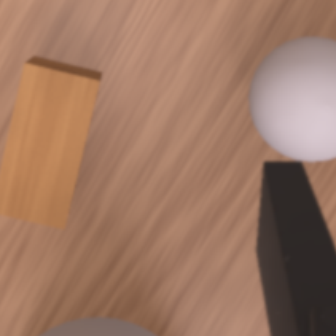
Need to know the nearer one: point x=16, y=298 or the ball at x=312, y=99. Return JSON.
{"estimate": "ball at x=312, y=99"}
Depth estimate for the block at x=47, y=142, please. [cm] Return JSON.
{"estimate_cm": 24.5}
How far off is point x=272, y=113 from whoever took this picture in cm? Return JSON.
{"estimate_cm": 23.8}
